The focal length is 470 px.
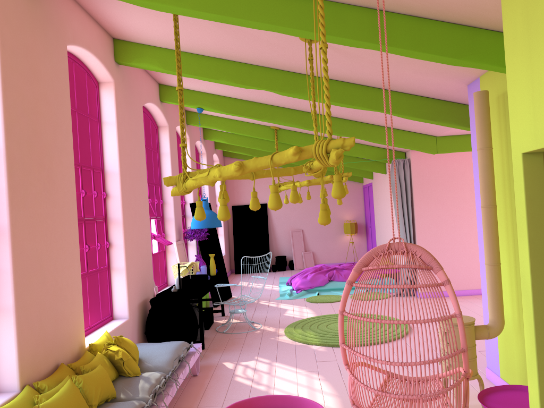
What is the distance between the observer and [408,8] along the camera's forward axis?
3.54 metres

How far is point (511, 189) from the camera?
4.14 meters

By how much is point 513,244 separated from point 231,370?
3454 millimetres

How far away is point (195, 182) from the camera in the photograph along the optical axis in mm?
3879

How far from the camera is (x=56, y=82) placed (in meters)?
4.23

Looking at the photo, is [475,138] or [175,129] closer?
[475,138]

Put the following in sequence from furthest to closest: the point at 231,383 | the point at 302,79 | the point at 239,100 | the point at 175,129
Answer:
the point at 175,129
the point at 239,100
the point at 302,79
the point at 231,383

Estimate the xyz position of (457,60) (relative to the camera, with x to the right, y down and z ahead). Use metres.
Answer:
(1.43, -1.15, 3.63)

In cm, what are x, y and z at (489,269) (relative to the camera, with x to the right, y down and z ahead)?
(190, 52, 411)

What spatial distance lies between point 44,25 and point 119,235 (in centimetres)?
250

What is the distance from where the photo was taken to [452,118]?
18.4 ft

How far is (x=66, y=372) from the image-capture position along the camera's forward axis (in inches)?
148

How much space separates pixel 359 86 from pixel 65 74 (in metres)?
3.24

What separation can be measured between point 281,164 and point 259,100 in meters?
4.56

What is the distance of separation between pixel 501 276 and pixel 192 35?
12.8 feet

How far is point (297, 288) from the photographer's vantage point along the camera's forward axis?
10.8 meters

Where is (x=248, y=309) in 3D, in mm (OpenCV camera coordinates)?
(-465, 1977, 9264)

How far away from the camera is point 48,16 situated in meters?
4.15

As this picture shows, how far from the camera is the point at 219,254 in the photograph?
10.7m

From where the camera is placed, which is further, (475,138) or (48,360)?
(475,138)

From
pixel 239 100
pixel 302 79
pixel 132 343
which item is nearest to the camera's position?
pixel 132 343

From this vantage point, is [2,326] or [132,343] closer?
[2,326]

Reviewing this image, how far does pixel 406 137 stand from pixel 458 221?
2619 millimetres
